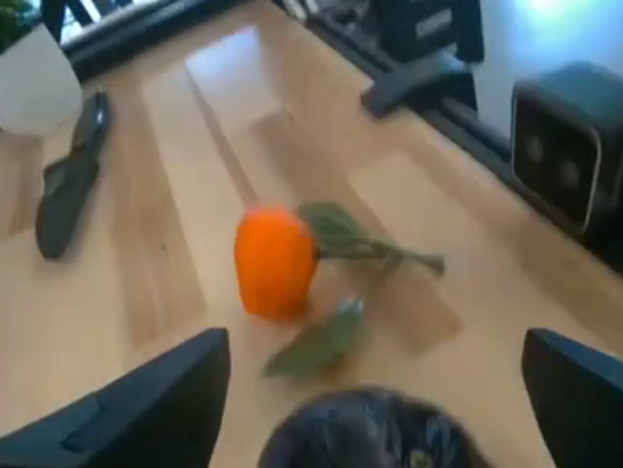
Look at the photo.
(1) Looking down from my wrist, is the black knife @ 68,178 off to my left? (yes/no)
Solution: Yes.
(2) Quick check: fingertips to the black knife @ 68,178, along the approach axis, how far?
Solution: 23.5 cm.
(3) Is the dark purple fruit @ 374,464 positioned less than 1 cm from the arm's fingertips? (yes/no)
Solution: No.
